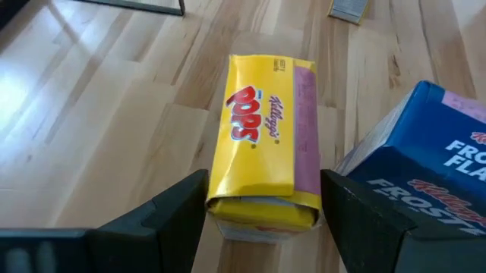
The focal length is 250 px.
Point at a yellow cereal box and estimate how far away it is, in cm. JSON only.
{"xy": [263, 196], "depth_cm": 8.2}
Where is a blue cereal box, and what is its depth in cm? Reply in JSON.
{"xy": [415, 161], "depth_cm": 9.1}
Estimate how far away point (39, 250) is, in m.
0.04
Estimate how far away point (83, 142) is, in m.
0.23
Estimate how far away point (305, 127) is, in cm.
9.2
